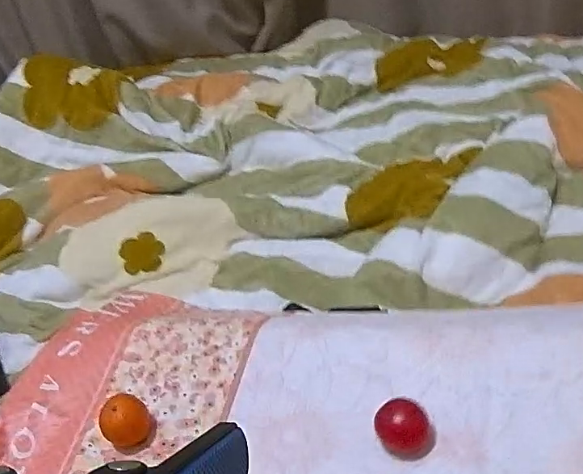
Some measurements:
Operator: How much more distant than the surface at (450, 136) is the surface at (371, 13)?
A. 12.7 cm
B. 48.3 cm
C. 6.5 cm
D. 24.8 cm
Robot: B
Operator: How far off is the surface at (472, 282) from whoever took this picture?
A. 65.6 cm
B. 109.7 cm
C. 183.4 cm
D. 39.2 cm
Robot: A
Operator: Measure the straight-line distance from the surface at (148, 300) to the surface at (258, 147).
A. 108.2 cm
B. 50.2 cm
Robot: B
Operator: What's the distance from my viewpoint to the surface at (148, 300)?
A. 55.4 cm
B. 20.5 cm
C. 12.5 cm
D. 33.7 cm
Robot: A
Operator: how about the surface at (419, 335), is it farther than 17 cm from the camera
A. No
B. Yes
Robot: B
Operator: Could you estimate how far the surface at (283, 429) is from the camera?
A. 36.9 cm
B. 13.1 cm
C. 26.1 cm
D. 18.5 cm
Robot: A
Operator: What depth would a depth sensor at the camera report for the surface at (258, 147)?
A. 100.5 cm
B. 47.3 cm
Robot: A
